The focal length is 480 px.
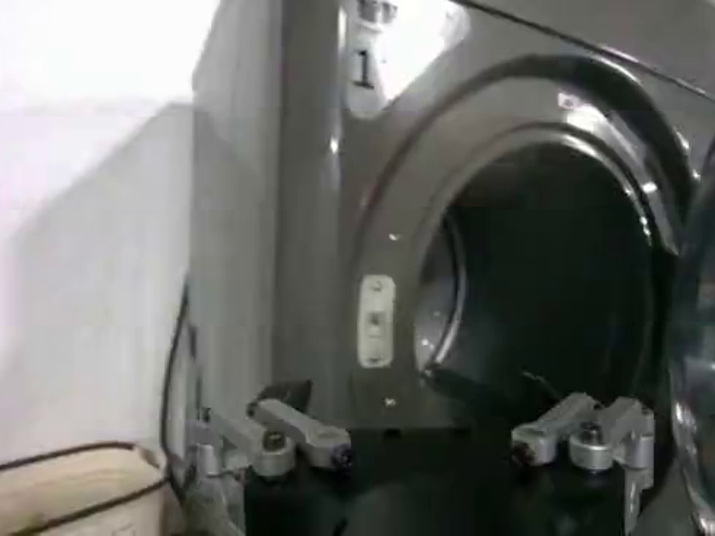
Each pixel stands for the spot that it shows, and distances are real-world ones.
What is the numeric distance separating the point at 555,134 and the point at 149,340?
0.928 m

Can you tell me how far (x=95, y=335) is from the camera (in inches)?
41.44

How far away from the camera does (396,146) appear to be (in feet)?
1.452

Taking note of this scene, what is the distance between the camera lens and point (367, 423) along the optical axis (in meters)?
0.449

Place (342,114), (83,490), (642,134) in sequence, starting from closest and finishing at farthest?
1. (342,114)
2. (642,134)
3. (83,490)

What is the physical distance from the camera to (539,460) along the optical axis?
25.7 cm

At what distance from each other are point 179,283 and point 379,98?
2.678 ft

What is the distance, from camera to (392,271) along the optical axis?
0.454m

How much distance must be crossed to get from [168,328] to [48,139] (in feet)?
1.494

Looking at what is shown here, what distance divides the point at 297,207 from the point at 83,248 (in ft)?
2.682

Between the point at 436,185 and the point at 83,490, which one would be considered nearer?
the point at 436,185

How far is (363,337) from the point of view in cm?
44.7

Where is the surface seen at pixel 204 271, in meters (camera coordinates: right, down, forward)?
(-0.266, 0.007, 0.872)

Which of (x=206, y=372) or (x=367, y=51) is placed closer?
(x=367, y=51)

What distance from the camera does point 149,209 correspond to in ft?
3.626

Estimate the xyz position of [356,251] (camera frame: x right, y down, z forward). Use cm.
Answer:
(0.0, -1.5, 43.6)

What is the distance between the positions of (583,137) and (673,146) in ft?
0.435

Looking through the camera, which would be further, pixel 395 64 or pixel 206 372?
pixel 206 372

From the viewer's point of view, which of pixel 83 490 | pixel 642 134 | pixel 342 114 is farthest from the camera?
pixel 83 490

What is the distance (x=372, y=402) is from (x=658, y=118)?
493mm

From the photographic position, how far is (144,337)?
1084mm

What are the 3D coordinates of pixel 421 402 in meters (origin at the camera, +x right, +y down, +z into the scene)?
(0.064, 0.133, 0.469)

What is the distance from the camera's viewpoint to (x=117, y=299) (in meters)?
1.070
